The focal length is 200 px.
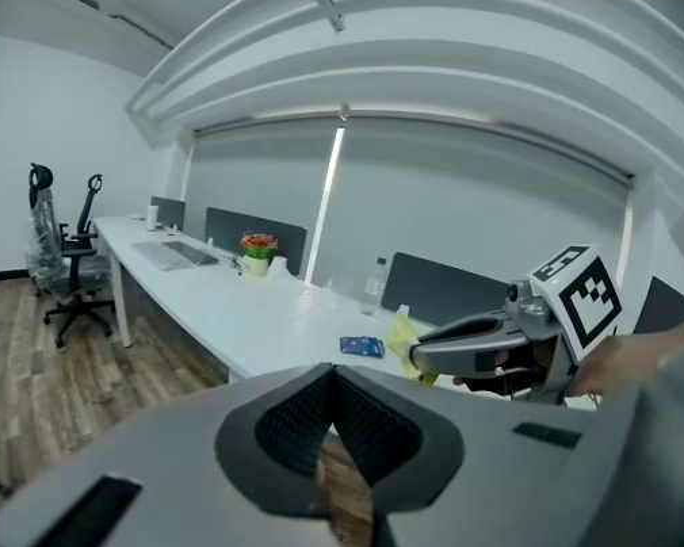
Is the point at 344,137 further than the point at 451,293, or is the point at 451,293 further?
the point at 344,137

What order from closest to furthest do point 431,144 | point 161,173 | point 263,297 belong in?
1. point 263,297
2. point 431,144
3. point 161,173

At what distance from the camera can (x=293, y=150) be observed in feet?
4.009

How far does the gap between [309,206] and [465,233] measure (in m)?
0.892

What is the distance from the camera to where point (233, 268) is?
88.1 centimetres

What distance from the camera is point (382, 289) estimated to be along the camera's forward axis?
0.735 m

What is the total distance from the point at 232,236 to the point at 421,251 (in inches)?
41.20

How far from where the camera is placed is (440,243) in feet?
3.174

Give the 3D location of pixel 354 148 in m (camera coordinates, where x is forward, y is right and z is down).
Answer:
(1.073, 0.077, -0.727)

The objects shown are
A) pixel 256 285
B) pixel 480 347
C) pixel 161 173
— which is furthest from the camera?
pixel 161 173

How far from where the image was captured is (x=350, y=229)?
1143 mm

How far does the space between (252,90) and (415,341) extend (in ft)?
5.779

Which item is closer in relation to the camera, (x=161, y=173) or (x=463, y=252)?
(x=463, y=252)

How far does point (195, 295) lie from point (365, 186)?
3.168ft

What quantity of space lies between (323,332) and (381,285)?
0.925ft

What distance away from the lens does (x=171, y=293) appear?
513 millimetres

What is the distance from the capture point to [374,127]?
3.320ft

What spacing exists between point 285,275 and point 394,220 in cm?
62.6

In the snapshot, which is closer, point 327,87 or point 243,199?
point 327,87

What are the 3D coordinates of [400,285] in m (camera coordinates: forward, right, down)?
(0.780, 0.226, 0.045)

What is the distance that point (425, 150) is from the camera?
0.931 metres

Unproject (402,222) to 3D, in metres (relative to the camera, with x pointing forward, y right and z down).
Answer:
(1.029, 0.319, -0.264)

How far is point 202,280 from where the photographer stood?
2.166ft
